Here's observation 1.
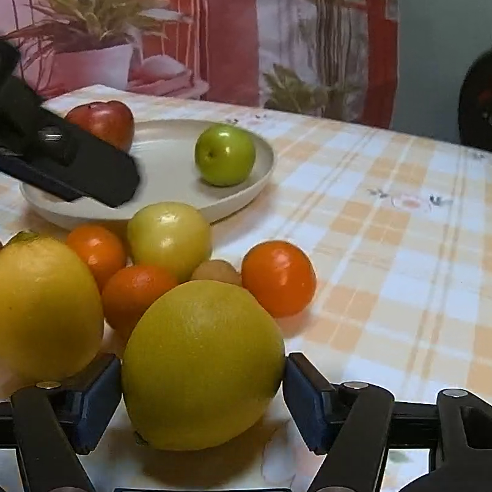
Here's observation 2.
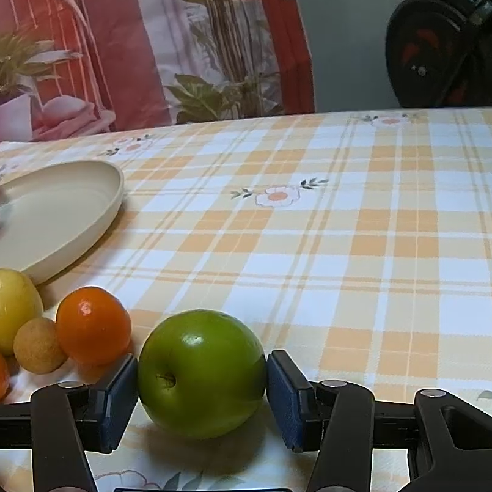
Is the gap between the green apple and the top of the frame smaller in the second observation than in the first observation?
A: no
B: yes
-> A
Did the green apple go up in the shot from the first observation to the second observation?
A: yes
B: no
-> B
